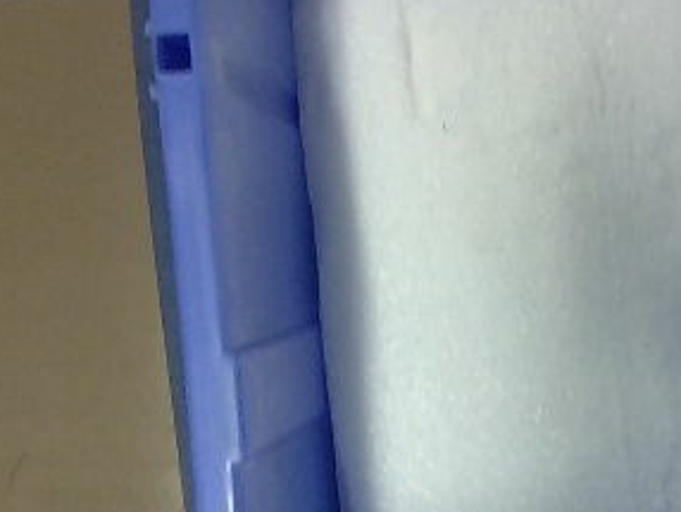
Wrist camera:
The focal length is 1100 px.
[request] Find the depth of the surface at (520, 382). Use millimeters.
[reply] 387
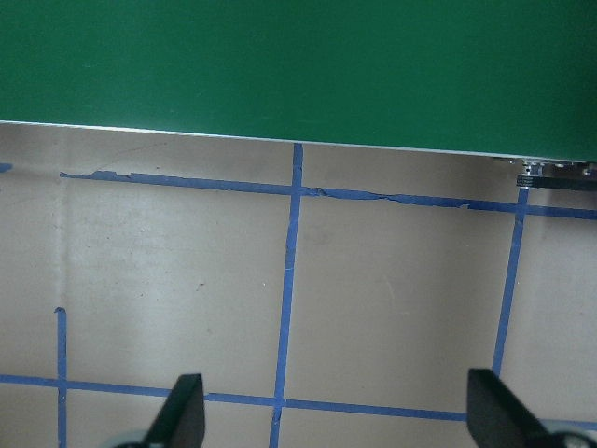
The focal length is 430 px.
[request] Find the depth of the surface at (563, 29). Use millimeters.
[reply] 367
